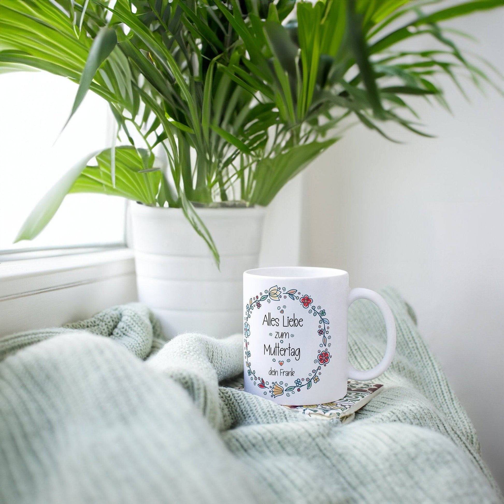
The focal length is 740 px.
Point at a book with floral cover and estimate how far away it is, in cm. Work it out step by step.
Location: (336, 407)
Endpoints: (224, 384), (375, 395)
Span in pixels = √((375 − 224)² + (395 − 384)²) = 151 px
True span ≈ 11.1 cm
Depth = focal length × true span / span in pixels = 740 × 11.1 / 151 = 54.4 cm
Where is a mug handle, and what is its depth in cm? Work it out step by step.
Location: (389, 335)
Endpoints: (373, 290), (376, 377)
Span in pixels = √((376 − 373)² + (377 − 290)²) = 87 px
True span ≈ 6.6 cm
Depth = focal length × true span / span in pixels = 740 × 6.6 / 87 = 56.1 cm
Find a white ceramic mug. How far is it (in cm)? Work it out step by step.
Location: (302, 333)
Endpoints: (281, 268), (325, 401)
Span in pixels = √((325 − 281)² + (401 − 268)²) = 140 px
True span ≈ 10.2 cm
Depth = focal length × true span / span in pixels = 740 × 10.2 / 140 = 53.9 cm
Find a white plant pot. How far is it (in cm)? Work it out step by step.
Location: (195, 266)
Endpoints: (197, 209), (199, 332)
Span in pixels = √((199 − 197)² + (332 − 209)²) = 123 px
True span ≈ 11.4 cm
Depth = focal length × true span / span in pixels = 740 × 11.4 / 123 = 68.6 cm
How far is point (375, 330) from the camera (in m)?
0.75
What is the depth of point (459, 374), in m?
0.89
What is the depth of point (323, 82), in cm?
63.3
